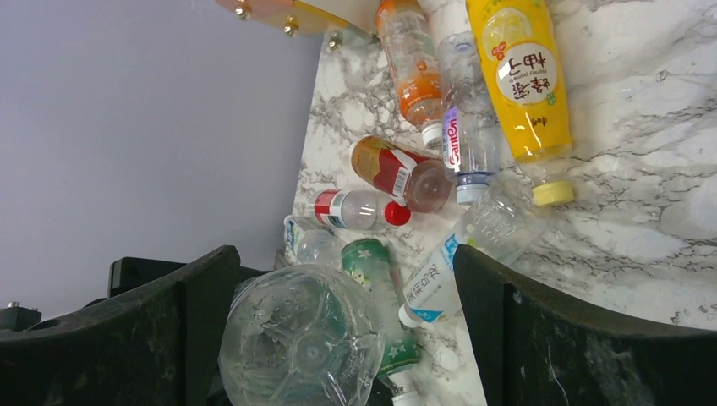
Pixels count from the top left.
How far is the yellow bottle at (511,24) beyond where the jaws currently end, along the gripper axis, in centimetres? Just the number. 23.7
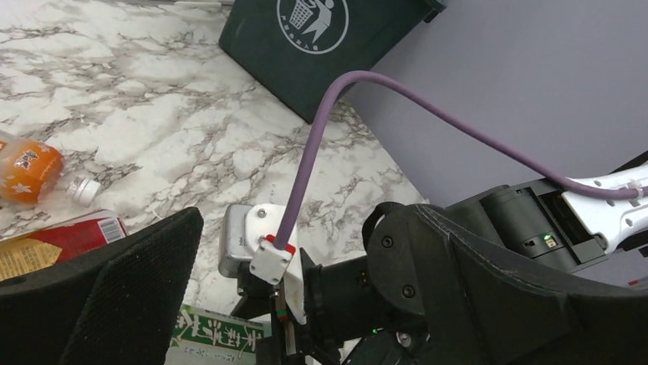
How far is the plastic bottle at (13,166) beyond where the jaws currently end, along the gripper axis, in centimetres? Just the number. 14.4
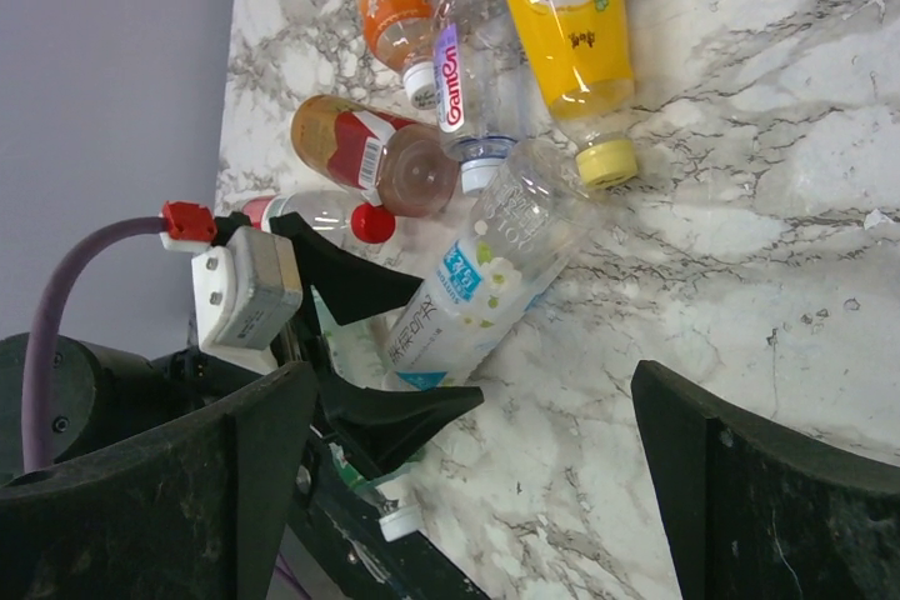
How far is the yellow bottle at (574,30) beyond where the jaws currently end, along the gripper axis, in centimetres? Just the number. 19.5
